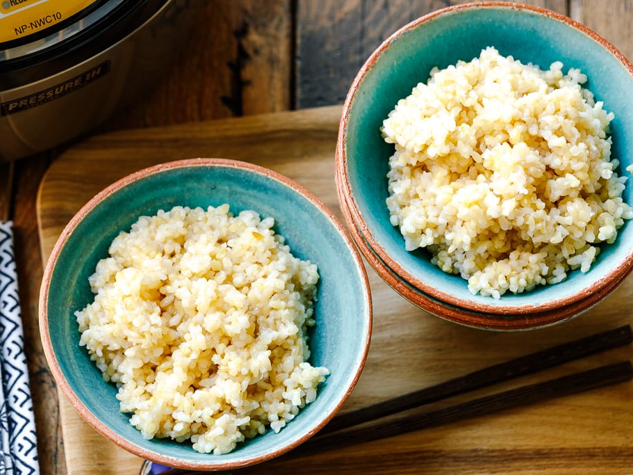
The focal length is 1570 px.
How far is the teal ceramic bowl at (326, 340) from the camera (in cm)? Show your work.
Opposite edges: (39, 313), (371, 313)
Physical size ≈ 13.6 cm
Size in the image = 371 - 39 = 332 px
Depth = focal length · physical size / size in the image = 1570 · 13.6 / 332 = 64.3 cm
